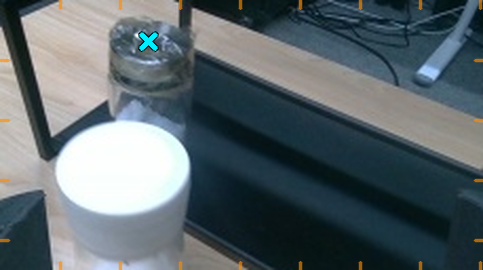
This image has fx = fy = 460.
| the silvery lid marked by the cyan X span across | 2 inches. |
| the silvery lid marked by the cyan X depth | 11 inches. |
